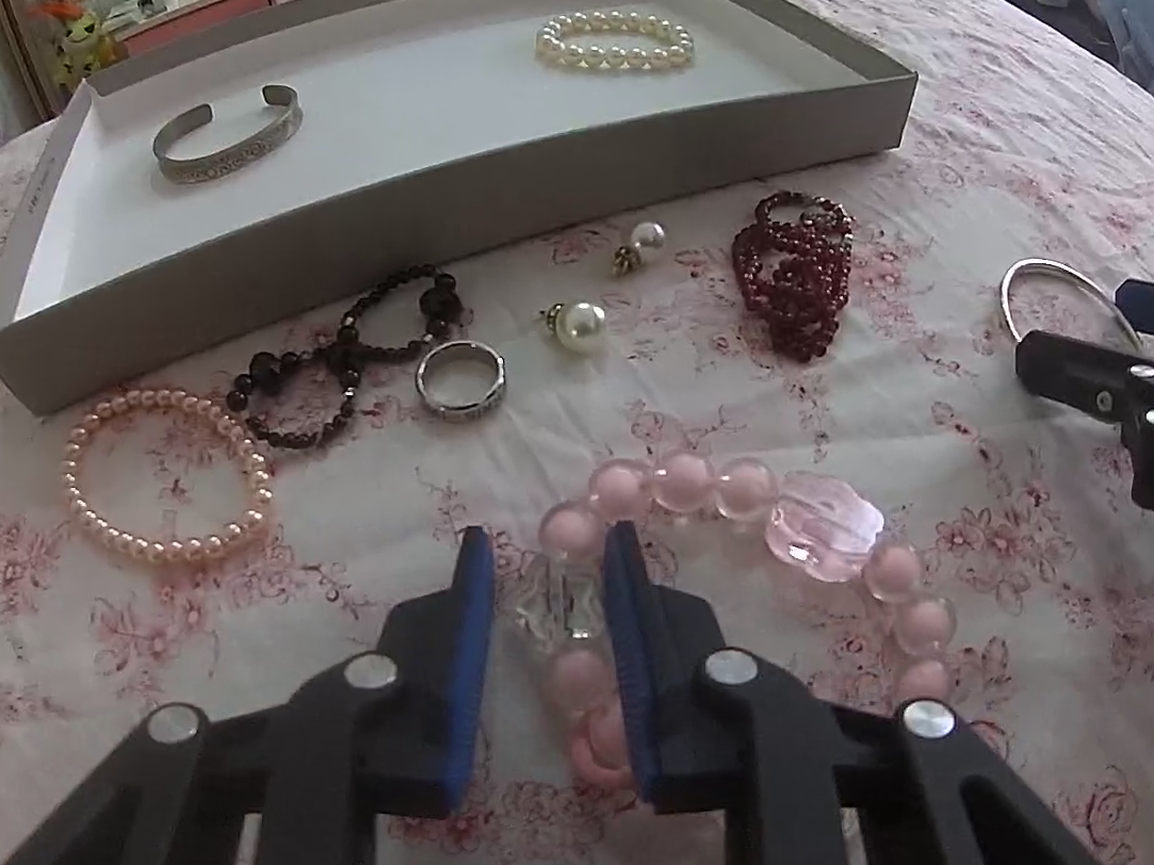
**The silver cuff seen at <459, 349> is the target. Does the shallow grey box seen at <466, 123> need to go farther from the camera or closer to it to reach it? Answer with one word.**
closer

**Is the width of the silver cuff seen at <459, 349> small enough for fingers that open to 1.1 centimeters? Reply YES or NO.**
NO

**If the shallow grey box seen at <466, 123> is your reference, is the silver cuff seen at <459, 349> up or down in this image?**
down

